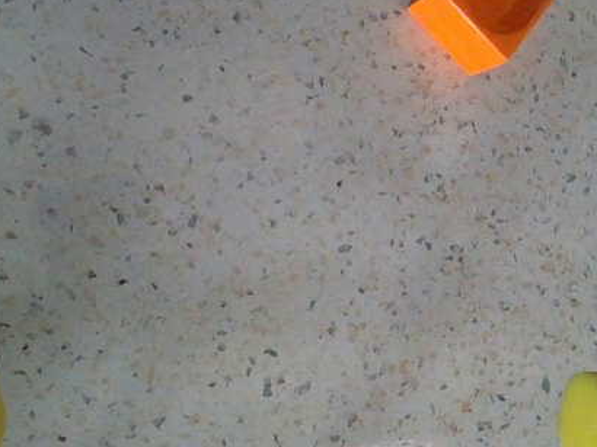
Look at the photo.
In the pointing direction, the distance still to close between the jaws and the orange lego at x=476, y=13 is 11 centimeters.
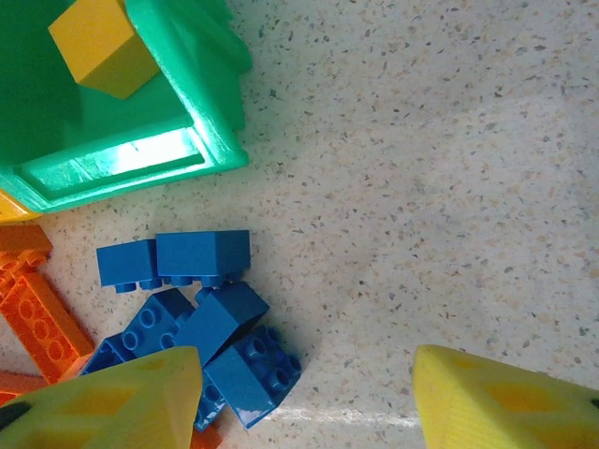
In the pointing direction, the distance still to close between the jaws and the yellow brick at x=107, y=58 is 12 centimeters.
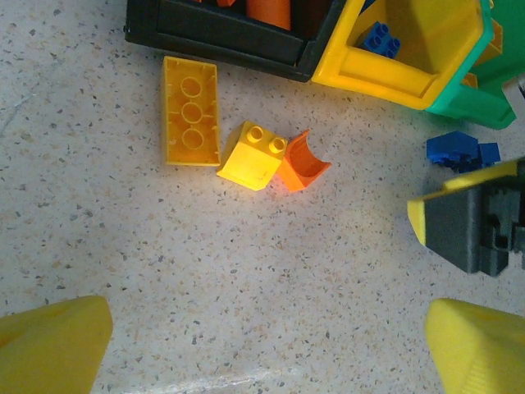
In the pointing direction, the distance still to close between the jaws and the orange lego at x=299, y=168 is 14 centimeters.
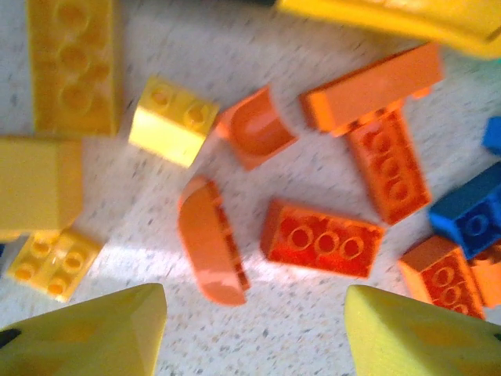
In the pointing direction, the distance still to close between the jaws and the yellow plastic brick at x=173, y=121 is 6 centimeters.
